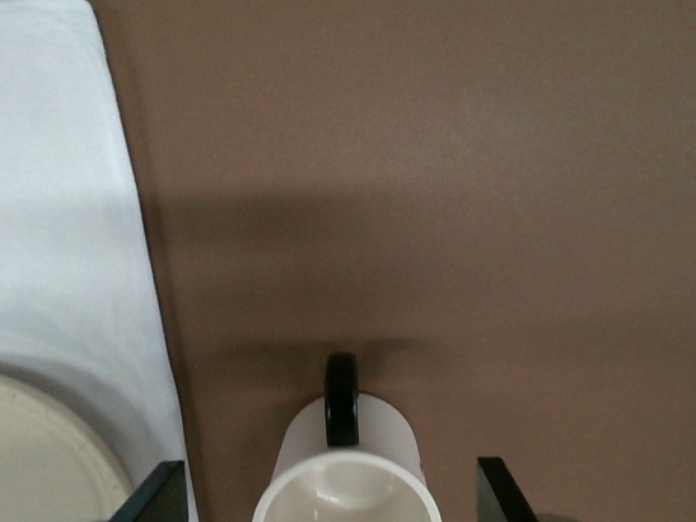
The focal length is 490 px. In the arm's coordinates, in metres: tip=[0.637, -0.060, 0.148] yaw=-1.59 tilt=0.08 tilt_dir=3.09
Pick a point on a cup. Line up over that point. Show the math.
Cup: at (345, 514)
Going straight down, the gripper lands at: (341, 373)
Offset right in the image ≈ -0.002 m
Offset up in the image ≈ -0.121 m
Image right, in the arm's axes = (cos(yaw), sin(yaw)) = (cos(-1.59), sin(-1.59)) = (-0.019, -1.000)
Image up, in the arm's axes = (-sin(yaw), cos(yaw)) = (1.000, -0.019)
Move = offset right × image right + offset up × image up = -0.002 × (-0.019, -1.000) + (-0.121) × (1.000, -0.019) = (-0.121, 0.004) m
New position = tip + move = (0.637, -0.060) + (-0.121, 0.004) = (0.516, -0.056) m
Length of the move = √((-0.121)² + 0.004²) = 0.121 m
Already lined up (within 0.02 m)? 0.121 ≥ 0.02, so no
